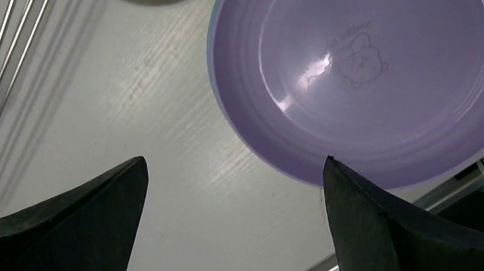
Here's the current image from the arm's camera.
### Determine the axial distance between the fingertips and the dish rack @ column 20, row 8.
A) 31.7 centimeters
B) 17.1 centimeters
B

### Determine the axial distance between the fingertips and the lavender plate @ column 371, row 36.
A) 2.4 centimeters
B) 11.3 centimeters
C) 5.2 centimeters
B

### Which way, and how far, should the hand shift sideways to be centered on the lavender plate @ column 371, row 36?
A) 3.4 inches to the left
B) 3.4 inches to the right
B

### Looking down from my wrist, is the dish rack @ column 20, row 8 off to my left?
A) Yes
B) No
A

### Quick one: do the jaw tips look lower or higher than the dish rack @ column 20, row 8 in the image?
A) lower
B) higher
A

